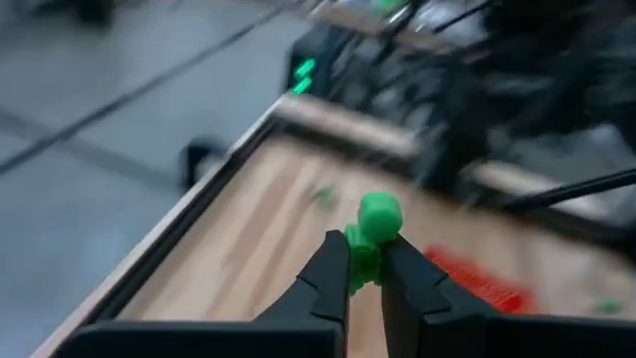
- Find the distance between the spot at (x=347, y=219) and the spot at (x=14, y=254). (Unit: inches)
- 56.2 inches.
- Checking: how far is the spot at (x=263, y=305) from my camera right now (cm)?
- 44.6 centimetres.
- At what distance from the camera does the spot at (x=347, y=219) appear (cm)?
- 59.3 centimetres.
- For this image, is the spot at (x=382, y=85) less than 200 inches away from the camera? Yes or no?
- Yes.
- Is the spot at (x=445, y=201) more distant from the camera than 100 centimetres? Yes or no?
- No.
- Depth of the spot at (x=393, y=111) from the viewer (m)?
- 2.582 metres.
